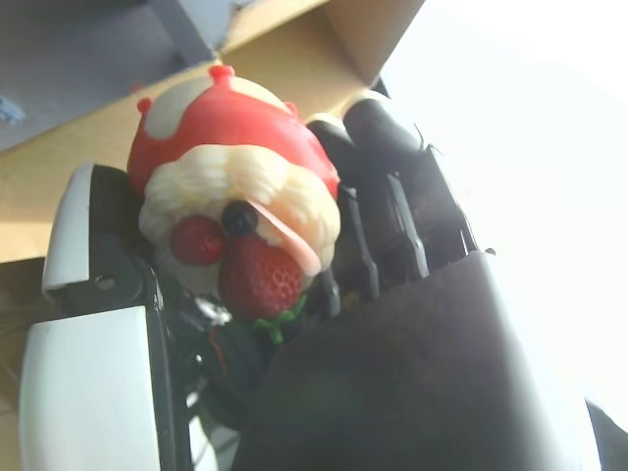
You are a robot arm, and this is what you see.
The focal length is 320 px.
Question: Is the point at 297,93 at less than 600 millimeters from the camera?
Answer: Yep.

